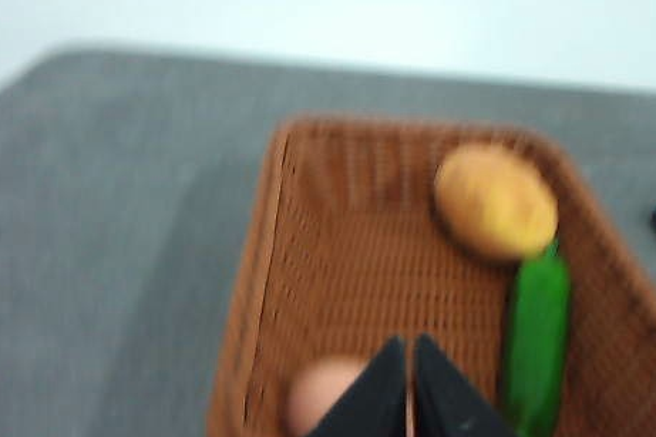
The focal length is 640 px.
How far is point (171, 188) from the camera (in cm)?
45.7
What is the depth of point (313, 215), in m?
0.41
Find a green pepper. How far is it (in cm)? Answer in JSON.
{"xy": [537, 346], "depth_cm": 30.8}
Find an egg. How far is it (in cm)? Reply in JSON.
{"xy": [318, 396], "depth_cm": 25.5}
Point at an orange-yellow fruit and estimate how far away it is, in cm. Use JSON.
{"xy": [495, 202], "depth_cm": 37.4}
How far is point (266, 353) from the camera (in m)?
0.27
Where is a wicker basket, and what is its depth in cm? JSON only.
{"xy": [359, 272], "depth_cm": 38.9}
